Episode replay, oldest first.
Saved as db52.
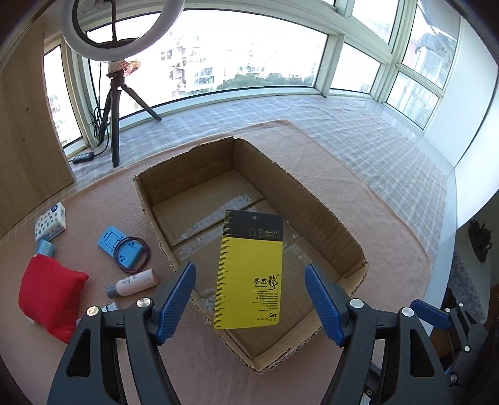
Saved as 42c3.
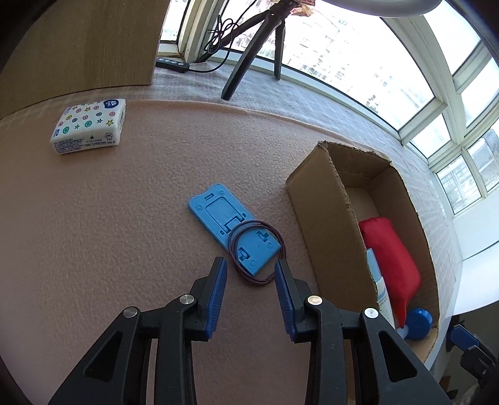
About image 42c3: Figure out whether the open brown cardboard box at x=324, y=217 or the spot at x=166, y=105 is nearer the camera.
The open brown cardboard box at x=324, y=217 is the nearer one.
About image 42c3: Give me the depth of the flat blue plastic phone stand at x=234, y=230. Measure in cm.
The flat blue plastic phone stand at x=234, y=230 sits about 14.2 cm away.
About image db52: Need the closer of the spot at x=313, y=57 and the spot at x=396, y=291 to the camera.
The spot at x=396, y=291 is in front.
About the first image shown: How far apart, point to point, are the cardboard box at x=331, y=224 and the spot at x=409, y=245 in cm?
Straight line: 22.2 cm.
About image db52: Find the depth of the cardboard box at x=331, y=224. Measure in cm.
I'd estimate 21.0 cm.
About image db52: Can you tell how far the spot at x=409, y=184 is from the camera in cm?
Somewhere near 39.0 cm.
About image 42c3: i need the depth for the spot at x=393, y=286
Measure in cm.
I'd say 13.0 cm.
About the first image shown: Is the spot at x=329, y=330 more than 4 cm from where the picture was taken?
Yes.
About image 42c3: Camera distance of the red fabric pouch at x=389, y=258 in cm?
It's about 14.3 cm away.
